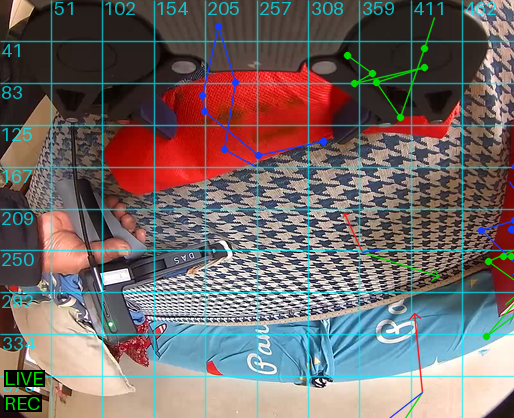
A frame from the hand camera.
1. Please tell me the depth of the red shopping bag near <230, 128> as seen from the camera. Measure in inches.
around 5.4 in
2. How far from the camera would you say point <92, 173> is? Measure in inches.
around 8.3 in
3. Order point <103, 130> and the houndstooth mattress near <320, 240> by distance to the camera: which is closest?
point <103, 130>
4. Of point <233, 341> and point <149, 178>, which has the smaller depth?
point <149, 178>
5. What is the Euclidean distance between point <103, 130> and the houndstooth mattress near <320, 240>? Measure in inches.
around 9.9 in
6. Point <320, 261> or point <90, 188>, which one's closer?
point <90, 188>
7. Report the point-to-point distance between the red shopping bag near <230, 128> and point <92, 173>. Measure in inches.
around 6.9 in
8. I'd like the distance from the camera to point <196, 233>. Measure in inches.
around 11.1 in
